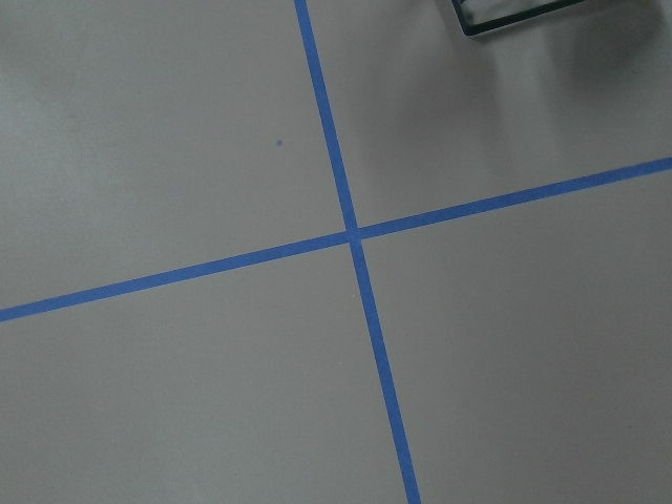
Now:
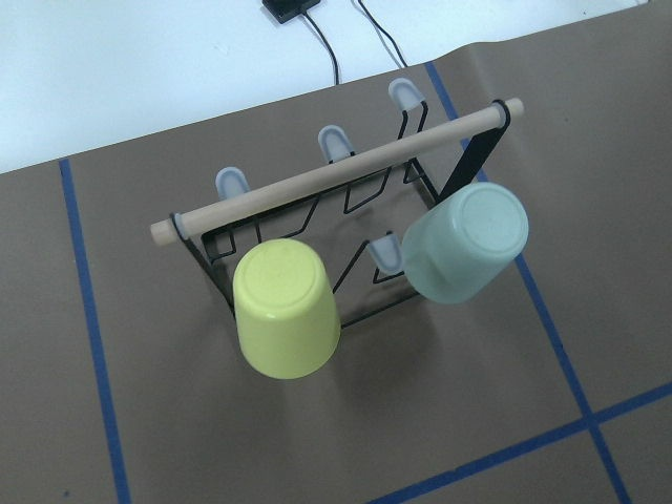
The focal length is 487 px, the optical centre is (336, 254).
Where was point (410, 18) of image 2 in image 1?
out of view
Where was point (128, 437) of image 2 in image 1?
[336, 97]
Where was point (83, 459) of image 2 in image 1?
[293, 113]
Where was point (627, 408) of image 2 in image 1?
out of view
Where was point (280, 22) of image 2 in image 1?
out of view
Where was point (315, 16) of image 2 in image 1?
out of view
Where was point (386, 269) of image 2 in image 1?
out of view
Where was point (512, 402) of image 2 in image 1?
out of view
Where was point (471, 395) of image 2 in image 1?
out of view
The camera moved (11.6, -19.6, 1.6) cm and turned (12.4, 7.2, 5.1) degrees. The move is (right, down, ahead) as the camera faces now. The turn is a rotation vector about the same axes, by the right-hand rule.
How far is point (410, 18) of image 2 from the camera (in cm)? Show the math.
Match in image 1: out of view, so can't triangulate
Depth by eye ≈ 69.9 cm
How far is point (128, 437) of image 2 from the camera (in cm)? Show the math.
Match in image 1: (336, 97)
Lens distortion: small
With the camera's turn undone = (336, 97) rotated by (-12.4, -7.2, -5.1) degrees = (267, 210)
Disparity in y = 210 - 437 = -227 px
Pixels from centre = 210 - 254 = -44 px
Depth = (focal length · move down - pixels from centre · move ahead) / disparity = (487 · (-19.6) - (-44) · 1.6) / (-227) = (-9545.2 - (-70.4)) / (-227) = -9474.8 / (-227) = 41.7 cm
